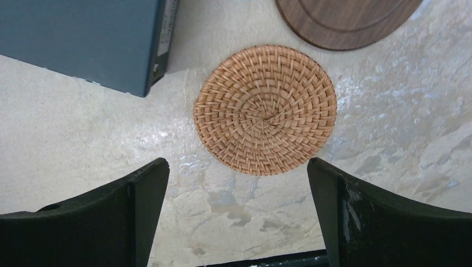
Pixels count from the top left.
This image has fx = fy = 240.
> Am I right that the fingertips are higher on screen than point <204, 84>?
no
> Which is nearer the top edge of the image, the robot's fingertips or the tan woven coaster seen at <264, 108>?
the tan woven coaster seen at <264, 108>
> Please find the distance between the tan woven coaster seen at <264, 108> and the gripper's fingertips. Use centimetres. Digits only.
4.3
